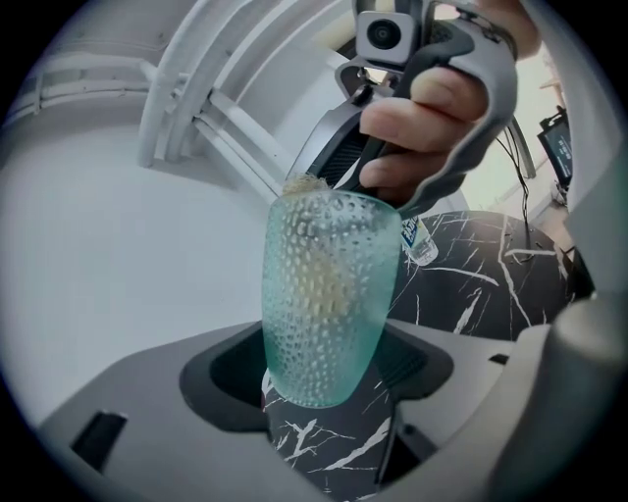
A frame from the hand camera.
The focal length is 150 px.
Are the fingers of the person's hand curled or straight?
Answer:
Curled
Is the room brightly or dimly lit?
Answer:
Brightly
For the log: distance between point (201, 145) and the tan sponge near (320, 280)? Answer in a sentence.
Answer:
The distance of point (201, 145) from the tan sponge near (320, 280) is about 142.5cm.
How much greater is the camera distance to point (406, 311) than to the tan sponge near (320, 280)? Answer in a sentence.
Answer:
Subtracting the depth of the tan sponge near (320, 280) from that of point (406, 311) gives 21.5cm.
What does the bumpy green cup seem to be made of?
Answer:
Tinted glass or see-through plastic
